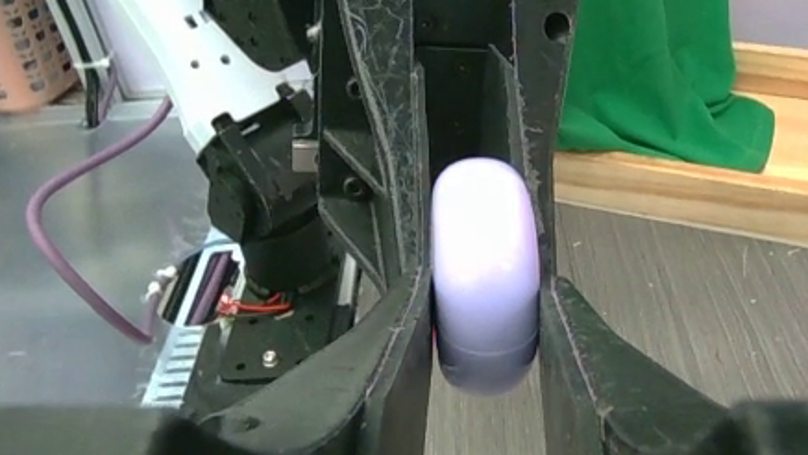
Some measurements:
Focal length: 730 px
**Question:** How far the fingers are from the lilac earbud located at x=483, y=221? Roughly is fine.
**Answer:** 2 cm.

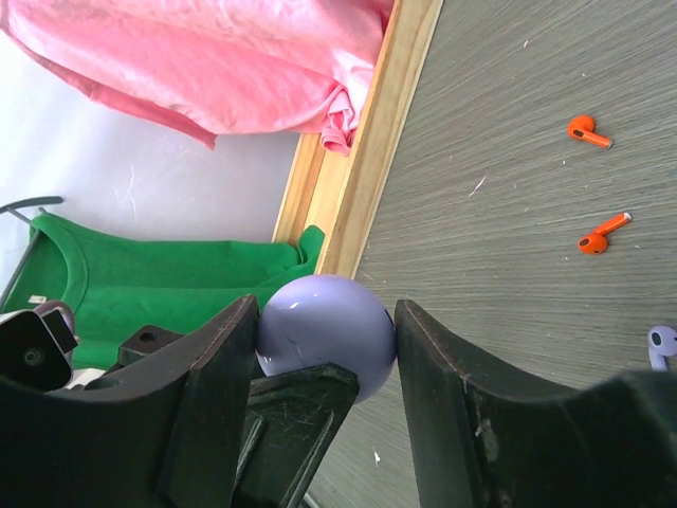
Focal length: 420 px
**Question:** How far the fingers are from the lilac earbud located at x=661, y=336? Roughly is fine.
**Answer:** 18 cm.

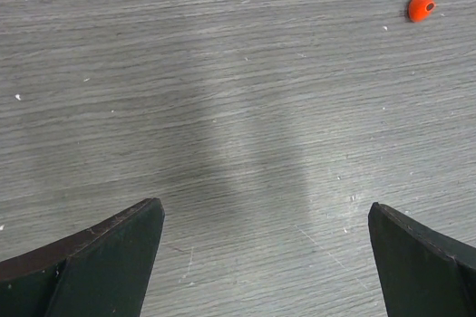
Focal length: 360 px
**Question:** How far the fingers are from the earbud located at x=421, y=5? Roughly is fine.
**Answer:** 17 cm.

